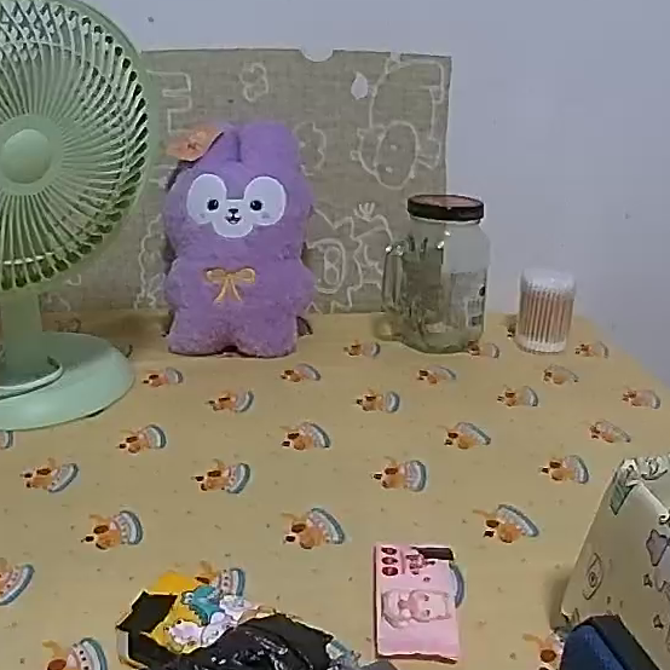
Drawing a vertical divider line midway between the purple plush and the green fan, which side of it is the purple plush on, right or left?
right
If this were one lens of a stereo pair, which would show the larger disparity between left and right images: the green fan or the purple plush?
the green fan
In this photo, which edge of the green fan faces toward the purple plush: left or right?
right
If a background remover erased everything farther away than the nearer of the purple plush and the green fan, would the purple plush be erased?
yes
